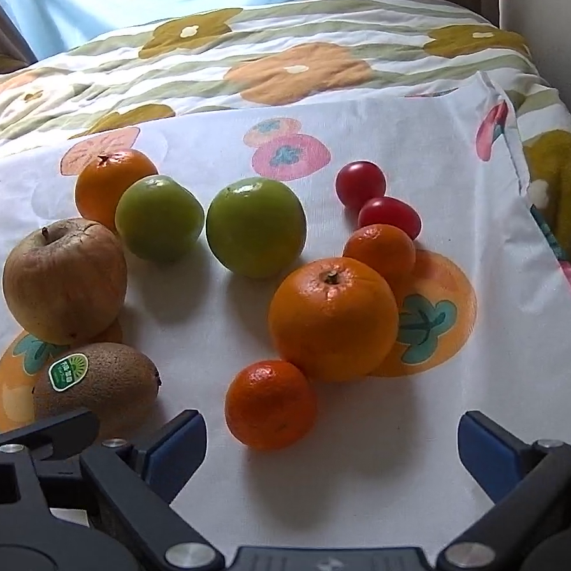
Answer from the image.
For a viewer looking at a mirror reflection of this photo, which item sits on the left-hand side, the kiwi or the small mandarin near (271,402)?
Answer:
The small mandarin.
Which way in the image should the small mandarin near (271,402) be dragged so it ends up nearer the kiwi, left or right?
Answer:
Left.
